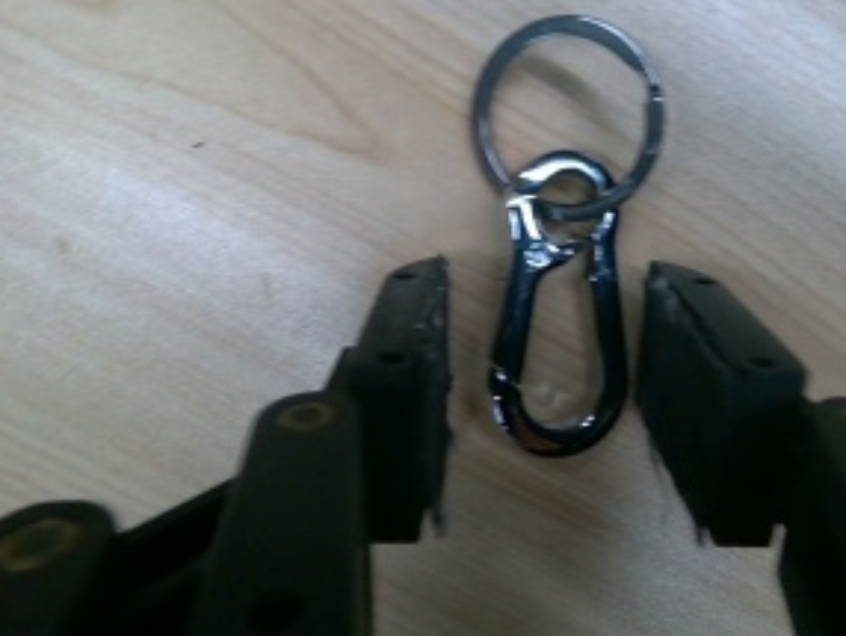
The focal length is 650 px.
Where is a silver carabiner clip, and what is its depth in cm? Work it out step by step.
Location: (542, 255)
Opposite edges: (504, 303), (619, 303)
Size in the image = 619 - 504 = 115 px
Real size: about 1.9 cm
Depth = focal length * real size / size in the image = 650 * 1.9 / 115 = 10.7 cm
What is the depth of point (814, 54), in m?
0.10
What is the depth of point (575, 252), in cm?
10.6
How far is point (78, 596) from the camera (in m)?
0.05
